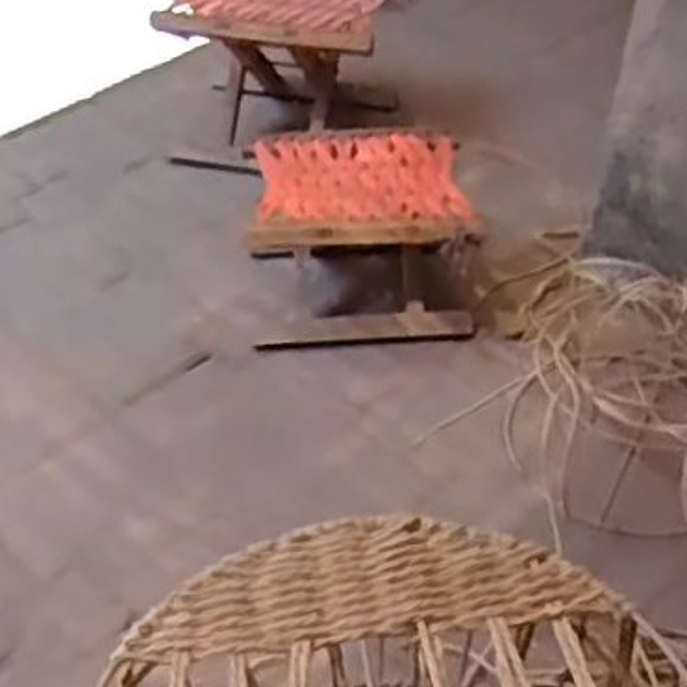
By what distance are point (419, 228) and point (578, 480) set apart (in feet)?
1.181

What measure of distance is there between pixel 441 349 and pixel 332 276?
0.659 ft

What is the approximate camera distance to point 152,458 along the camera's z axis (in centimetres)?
125.1

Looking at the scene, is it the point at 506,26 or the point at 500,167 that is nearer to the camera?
the point at 500,167

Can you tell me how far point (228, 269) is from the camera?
1.489 metres

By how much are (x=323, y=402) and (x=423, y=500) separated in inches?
7.34

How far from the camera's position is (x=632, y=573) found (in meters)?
1.176

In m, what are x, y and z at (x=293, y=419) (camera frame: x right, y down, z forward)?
(-0.062, 0.094, 1.315)

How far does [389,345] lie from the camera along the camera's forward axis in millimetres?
1425

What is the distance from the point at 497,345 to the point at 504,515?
28.1 centimetres

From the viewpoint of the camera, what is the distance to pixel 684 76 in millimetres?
1284

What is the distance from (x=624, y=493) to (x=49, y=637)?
2.126 ft

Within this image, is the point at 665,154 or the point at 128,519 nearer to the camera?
the point at 128,519

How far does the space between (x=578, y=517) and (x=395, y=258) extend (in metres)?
0.476

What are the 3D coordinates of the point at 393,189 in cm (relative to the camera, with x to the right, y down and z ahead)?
(6.2, -19.0, 135.7)

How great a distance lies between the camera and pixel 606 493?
121.0 centimetres

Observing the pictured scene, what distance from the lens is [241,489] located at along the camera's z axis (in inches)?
48.71

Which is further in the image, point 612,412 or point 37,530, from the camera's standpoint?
point 612,412

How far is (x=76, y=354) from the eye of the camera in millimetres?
1382

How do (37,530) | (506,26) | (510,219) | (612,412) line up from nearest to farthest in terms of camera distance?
(37,530) → (612,412) → (510,219) → (506,26)

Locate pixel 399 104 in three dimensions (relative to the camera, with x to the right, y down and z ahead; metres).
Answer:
(0.093, -0.401, 1.855)

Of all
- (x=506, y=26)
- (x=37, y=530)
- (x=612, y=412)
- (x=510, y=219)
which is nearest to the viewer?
(x=37, y=530)

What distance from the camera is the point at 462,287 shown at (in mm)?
1447
